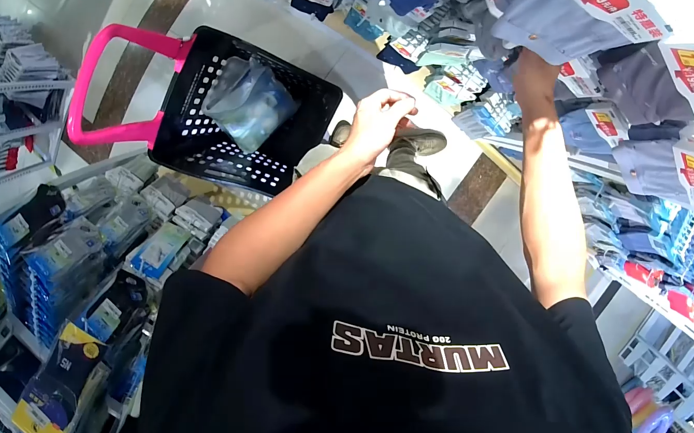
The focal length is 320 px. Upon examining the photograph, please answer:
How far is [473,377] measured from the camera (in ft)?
0.666

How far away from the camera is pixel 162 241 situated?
2.634 ft

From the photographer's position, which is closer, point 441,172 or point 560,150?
point 560,150

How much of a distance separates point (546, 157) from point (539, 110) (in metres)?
0.063

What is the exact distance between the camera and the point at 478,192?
65.64 inches

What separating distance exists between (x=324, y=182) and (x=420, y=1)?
1.045ft

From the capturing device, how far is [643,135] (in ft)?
0.954

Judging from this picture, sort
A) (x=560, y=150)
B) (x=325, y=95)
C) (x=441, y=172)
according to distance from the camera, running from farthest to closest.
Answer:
(x=441, y=172) > (x=325, y=95) > (x=560, y=150)

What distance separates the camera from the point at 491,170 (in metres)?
1.594

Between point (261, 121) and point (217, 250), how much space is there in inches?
35.47

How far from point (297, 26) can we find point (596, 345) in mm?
1507

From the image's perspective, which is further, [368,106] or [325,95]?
[325,95]

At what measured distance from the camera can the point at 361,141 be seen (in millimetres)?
393

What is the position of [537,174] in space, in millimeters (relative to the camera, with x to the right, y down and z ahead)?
(240, -56, 351)

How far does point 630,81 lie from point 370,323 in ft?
1.241

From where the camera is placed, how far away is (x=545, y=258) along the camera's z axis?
13.35 inches

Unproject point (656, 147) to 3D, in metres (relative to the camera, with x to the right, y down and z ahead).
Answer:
(0.410, -0.100, 0.266)

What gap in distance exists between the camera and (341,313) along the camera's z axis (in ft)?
0.810

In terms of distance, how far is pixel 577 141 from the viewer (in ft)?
1.713

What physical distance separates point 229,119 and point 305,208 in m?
0.876

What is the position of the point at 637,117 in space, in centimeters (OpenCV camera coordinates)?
(34.8, -12.8, 25.1)

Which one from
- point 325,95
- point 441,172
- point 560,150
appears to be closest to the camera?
point 560,150
